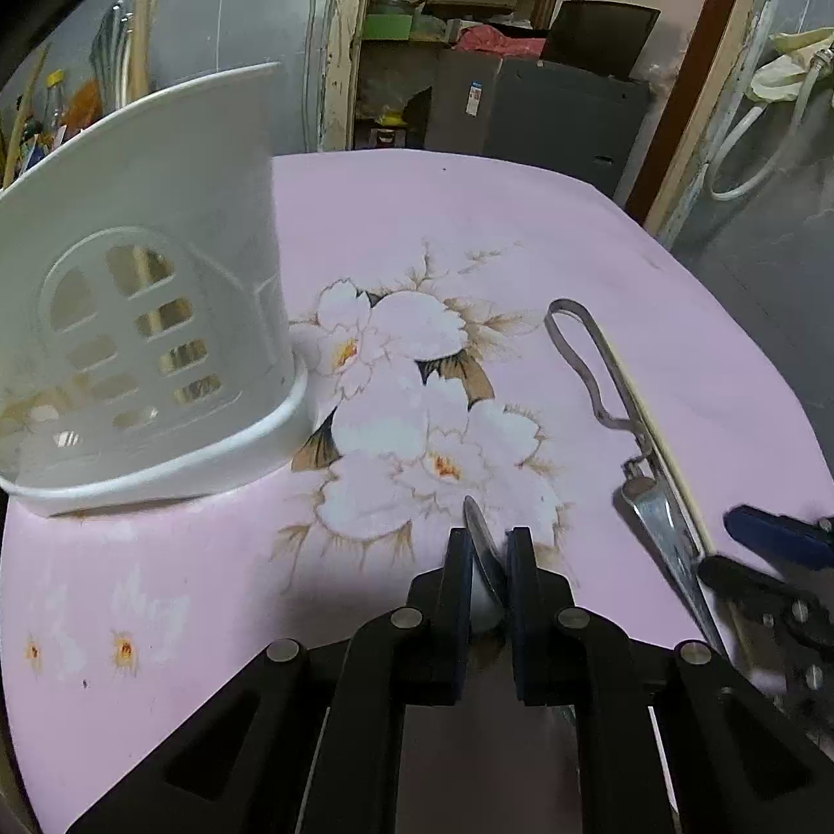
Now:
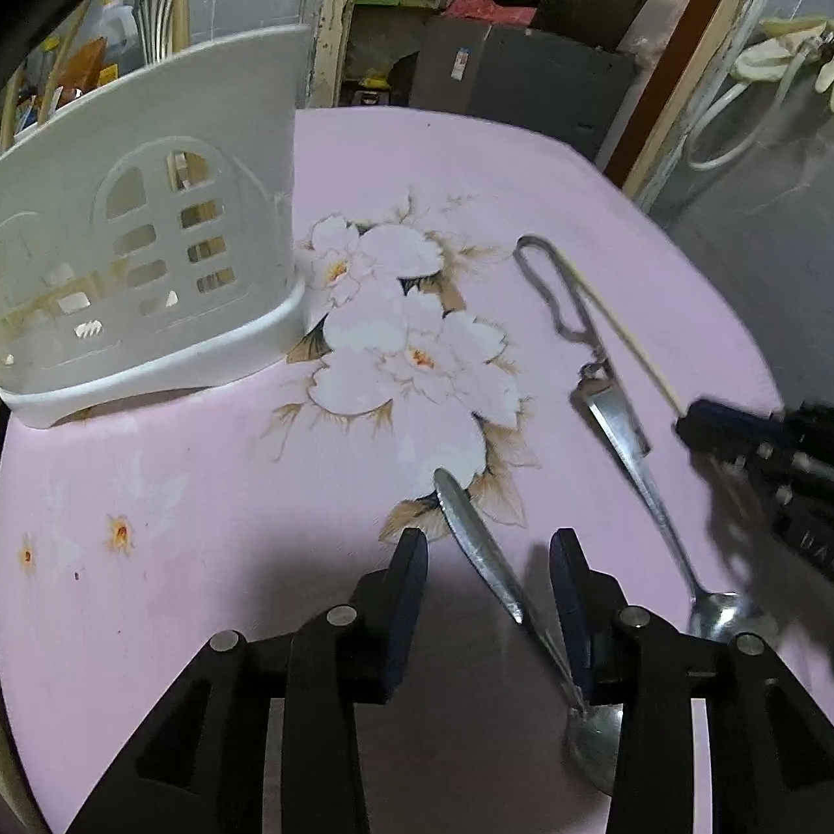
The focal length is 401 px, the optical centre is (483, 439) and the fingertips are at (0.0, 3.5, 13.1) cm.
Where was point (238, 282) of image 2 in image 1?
[223, 389]
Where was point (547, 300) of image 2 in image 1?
[584, 379]
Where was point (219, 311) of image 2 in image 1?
[206, 419]
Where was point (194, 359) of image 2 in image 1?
[185, 470]
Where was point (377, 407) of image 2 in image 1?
[395, 530]
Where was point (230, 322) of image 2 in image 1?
[220, 430]
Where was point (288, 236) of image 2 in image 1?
[279, 326]
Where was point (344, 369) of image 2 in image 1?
[355, 481]
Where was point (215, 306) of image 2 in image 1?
[201, 415]
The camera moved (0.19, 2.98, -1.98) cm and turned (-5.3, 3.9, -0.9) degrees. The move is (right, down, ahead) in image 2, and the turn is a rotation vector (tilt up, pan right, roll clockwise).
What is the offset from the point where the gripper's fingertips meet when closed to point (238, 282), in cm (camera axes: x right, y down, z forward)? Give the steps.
Same point in image 1: (223, 389)
Lens distortion: too large to triangulate
Depth ≈ 11.2 cm
Right of the camera ≈ -8.5 cm
Down from the camera ≈ -5.4 cm
Offset = (right, down, depth) − fingertips = (-8.5, -5.4, 11.2) − (0.0, 3.5, 13.1) = (-8.5, -8.9, -1.9) cm
If I closed now, would that point be between the fingertips? no
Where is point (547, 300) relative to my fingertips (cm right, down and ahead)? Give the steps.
Same point in image 1: (584, 379)
Lens distortion: too large to triangulate
Depth ≈ 20.6 cm
Right of the camera ≈ 3.4 cm
Down from the camera ≈ -7.5 cm
Offset = (right, down, depth) − fingertips = (3.4, -7.5, 20.6) − (0.0, 3.5, 13.1) = (3.4, -11.0, 7.5) cm
If I closed now, would that point be between the fingertips? no
